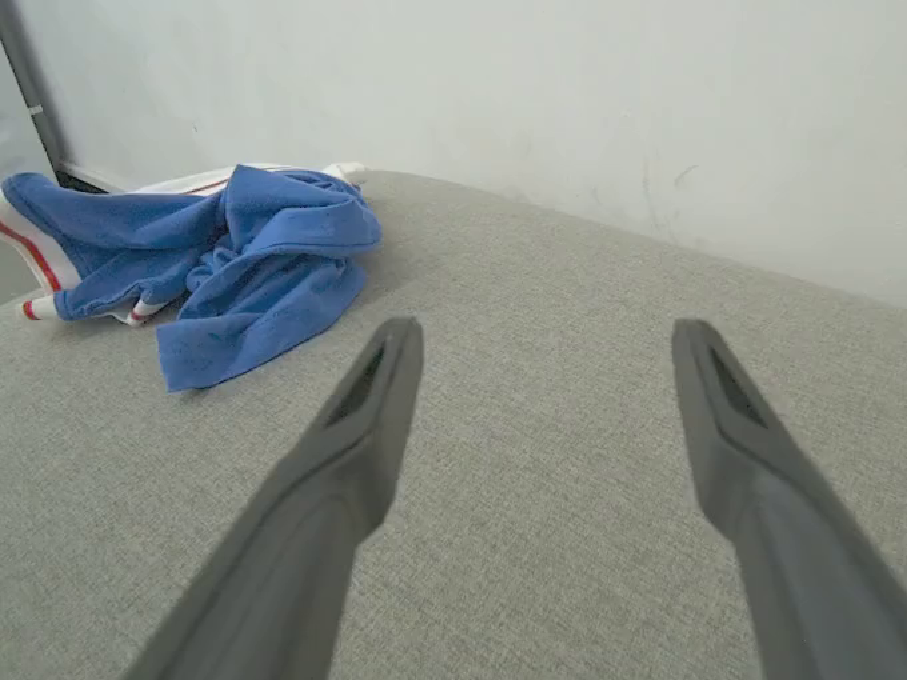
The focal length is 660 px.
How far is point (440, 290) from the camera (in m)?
0.389
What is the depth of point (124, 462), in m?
0.279
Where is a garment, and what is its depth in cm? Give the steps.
Pixel: (255, 254)
Endpoints: (40, 284), (363, 272)
Size in pixels = sqrt((363 - 40)**2 + (284 - 272)**2) = 323 px
Physical size ~ 18.0 cm
Depth = focal length * physical size / size in pixels = 660 * 18.0 / 323 = 36.8 cm
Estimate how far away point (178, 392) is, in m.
0.315
